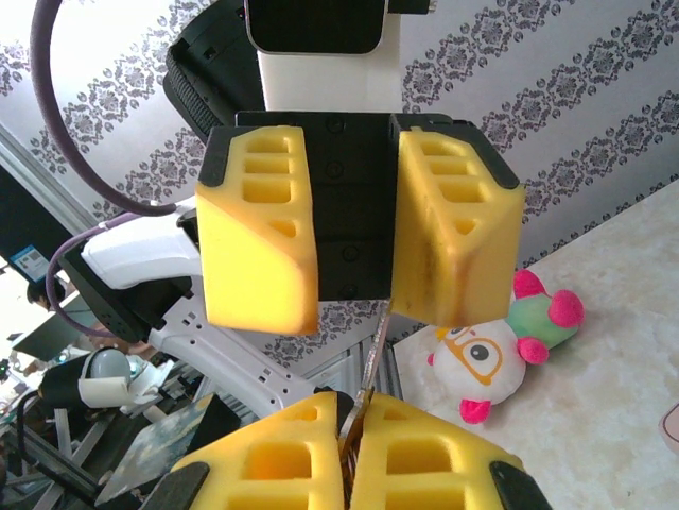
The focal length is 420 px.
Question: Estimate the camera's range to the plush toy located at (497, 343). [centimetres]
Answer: 50.0 centimetres

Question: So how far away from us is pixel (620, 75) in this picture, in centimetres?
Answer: 63.9 centimetres

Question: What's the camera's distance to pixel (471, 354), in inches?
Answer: 19.7 inches

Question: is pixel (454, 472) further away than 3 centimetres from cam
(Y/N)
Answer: Y

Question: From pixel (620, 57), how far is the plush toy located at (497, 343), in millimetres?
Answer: 489 millimetres

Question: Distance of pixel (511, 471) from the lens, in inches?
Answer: 2.4 inches

